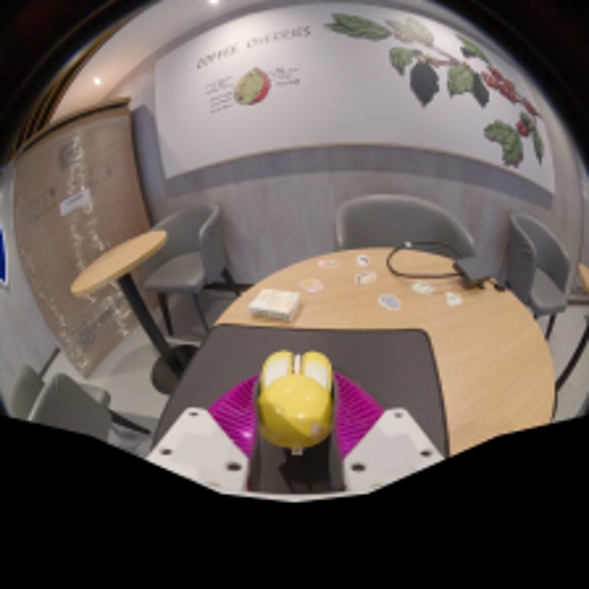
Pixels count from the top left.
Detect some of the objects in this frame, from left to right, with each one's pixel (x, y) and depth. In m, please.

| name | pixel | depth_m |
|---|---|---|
| gray chair | [193, 256] | 1.551 |
| small sticker | [311, 285] | 0.389 |
| small sticker | [364, 280] | 0.383 |
| gray chair | [366, 222] | 1.015 |
| small sticker | [390, 301] | 0.328 |
| black mat | [398, 369] | 0.222 |
| small sticker | [422, 287] | 0.342 |
| small sticker | [453, 298] | 0.308 |
| black power adapter | [471, 272] | 0.306 |

